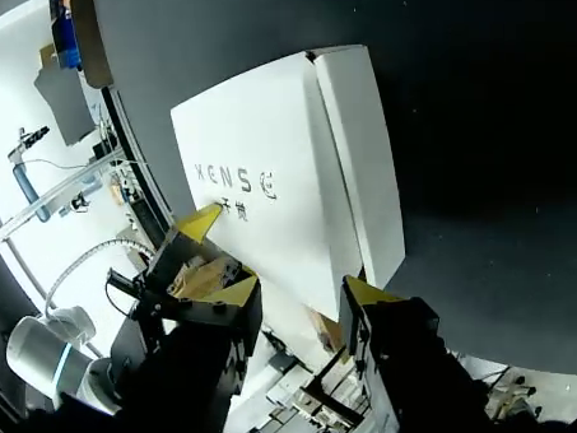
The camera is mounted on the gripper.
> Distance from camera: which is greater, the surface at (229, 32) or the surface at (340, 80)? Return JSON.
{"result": "surface at (229, 32)"}
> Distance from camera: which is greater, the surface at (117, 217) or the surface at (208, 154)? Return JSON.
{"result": "surface at (117, 217)"}
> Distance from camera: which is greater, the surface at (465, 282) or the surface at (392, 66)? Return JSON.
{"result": "surface at (465, 282)"}
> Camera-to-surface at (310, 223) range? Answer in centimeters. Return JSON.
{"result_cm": 13.4}
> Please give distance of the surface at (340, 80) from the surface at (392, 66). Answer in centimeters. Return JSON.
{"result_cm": 3.1}
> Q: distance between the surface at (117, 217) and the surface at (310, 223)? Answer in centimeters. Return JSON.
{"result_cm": 357.1}
